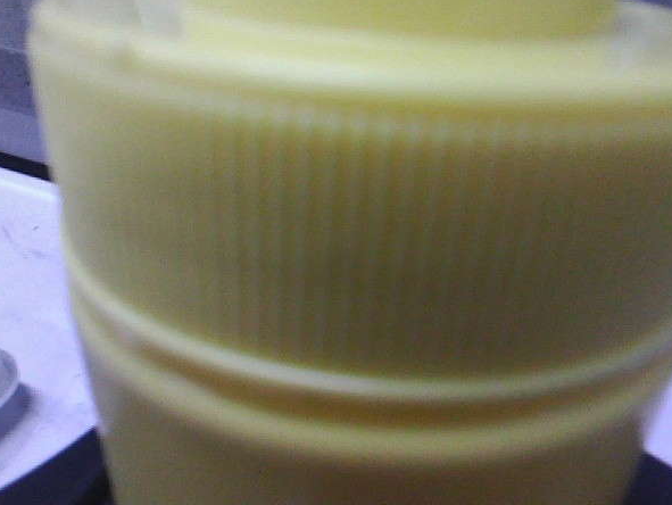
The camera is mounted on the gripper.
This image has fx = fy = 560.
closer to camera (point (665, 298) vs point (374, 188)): Point (374, 188)
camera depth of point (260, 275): 109 mm
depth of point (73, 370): 280 mm
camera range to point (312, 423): 99 mm
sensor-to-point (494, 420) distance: 95 mm
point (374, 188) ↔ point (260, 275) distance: 28 mm
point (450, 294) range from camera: 111 mm
